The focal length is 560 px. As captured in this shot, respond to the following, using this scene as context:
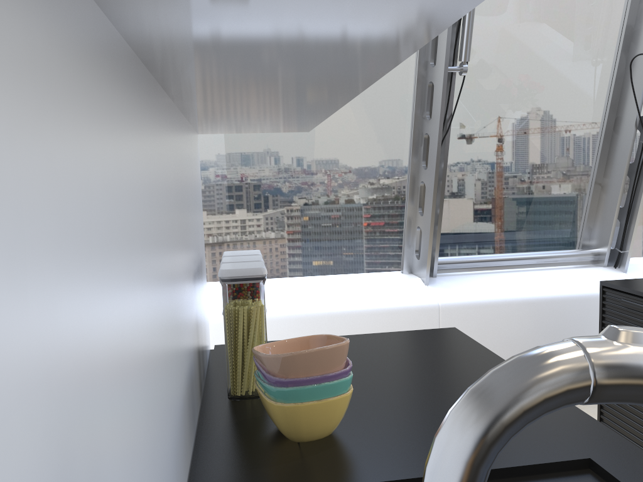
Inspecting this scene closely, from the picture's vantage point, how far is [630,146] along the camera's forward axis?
11.2ft

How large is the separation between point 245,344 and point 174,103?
1.86ft

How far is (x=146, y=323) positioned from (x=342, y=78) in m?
0.47

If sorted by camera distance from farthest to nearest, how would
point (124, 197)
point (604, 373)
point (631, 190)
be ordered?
1. point (631, 190)
2. point (124, 197)
3. point (604, 373)

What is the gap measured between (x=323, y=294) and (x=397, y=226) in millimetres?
693

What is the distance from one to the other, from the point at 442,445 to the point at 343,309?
9.63ft

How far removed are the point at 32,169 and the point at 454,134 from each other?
3.34 metres

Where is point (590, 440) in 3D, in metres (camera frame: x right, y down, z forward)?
(0.51, 0.38, 1.06)

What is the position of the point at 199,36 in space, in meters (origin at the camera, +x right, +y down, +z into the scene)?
(-0.13, -0.22, 0.59)

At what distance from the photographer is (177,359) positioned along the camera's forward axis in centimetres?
91

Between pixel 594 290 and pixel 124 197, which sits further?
pixel 594 290

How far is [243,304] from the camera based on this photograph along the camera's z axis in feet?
4.23

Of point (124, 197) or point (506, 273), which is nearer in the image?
point (124, 197)

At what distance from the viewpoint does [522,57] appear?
10.9 feet

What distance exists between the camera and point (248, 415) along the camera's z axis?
48.3 inches

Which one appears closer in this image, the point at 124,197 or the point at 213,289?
the point at 124,197

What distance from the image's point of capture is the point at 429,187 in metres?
3.30

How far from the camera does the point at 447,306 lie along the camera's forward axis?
327 cm

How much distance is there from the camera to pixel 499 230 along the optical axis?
12.3 ft

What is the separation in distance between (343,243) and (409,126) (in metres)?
0.84

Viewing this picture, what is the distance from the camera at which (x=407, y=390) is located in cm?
134

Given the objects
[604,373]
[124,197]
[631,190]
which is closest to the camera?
[604,373]

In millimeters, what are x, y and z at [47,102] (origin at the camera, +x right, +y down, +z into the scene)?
(-167, -84, 340)
